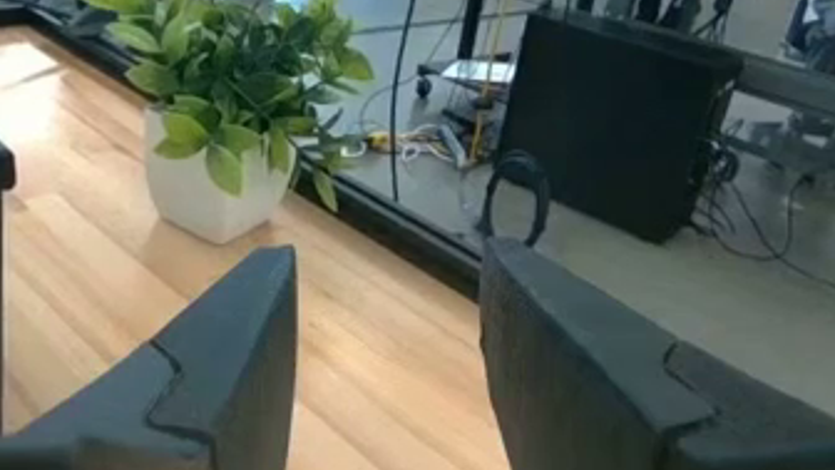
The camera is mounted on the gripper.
Side to side, the width of the black computer case seen at column 622, row 83 is about 0.57 m.
Seen from the camera, of the potted plant seen at column 242, row 63 and the black computer case seen at column 622, row 83 the further one is the black computer case.
Taking depth into account, the potted plant seen at column 242, row 63 and the black computer case seen at column 622, row 83 are 2.03 m apart.
